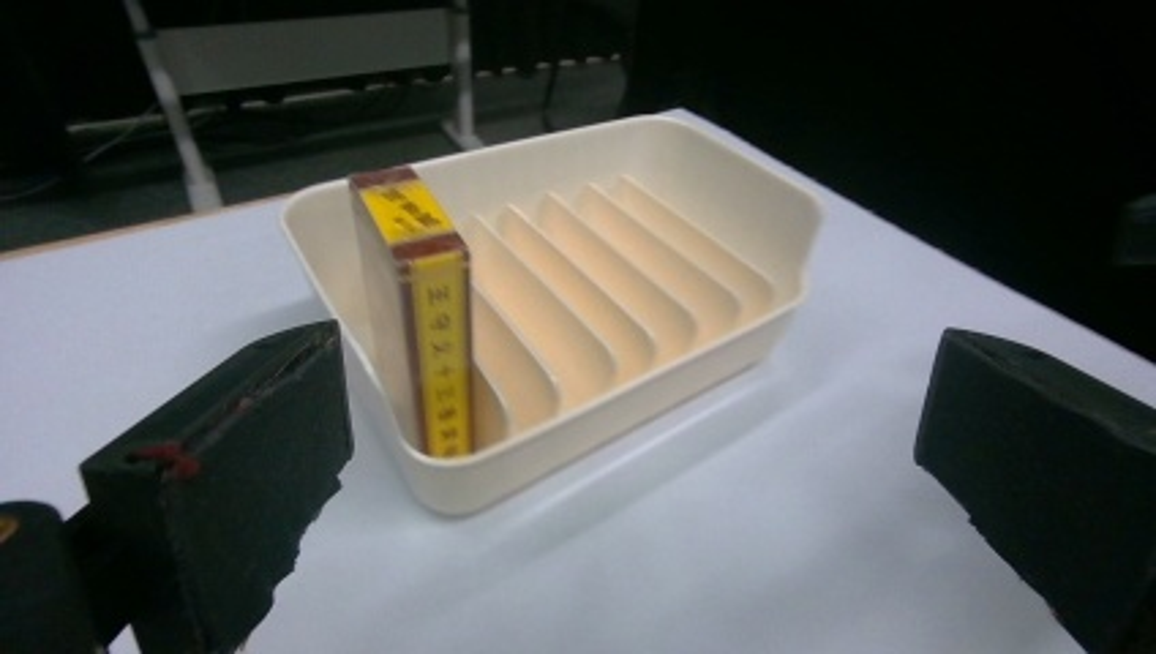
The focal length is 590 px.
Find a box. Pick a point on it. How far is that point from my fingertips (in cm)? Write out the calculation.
Where the fingertips would meet: pixel (628, 366), depth ≈ 11.4 cm
Box: pixel (636, 230), depth ≈ 32.1 cm
Forward = object depth − fingertip depth = 32.1 − 11.4 = 20.7 cm
Right of the fingertips ≈ 2.2 cm
Down from the fingertips ≈ -6.0 cm
Straight-line distance = √(forward² + right² + down²) = √(20.7² + 2.2² + (-6.0)²) = 21.7 cm
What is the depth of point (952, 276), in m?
0.425
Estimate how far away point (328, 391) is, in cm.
8.0
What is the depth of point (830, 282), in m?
0.407
